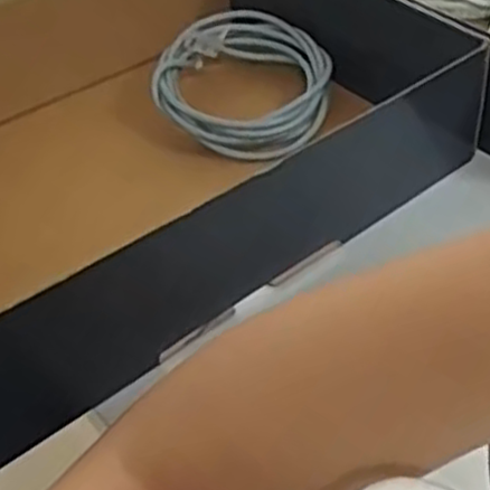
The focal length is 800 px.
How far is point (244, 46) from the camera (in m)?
0.491
